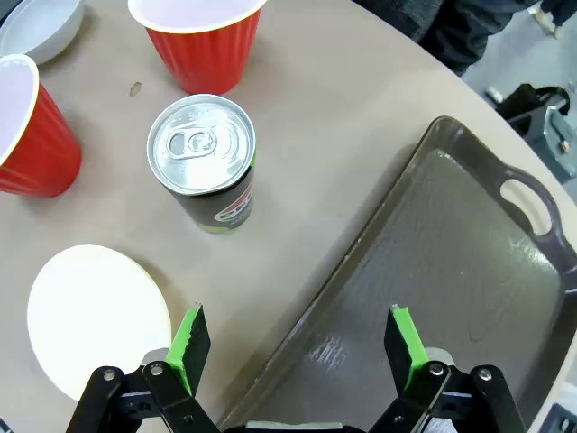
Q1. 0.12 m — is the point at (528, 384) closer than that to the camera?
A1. No.

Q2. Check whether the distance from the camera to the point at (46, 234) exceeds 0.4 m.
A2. No.

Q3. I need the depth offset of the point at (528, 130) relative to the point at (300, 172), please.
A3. 0.648 m.

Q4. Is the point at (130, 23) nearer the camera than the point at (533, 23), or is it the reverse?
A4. The point at (130, 23).

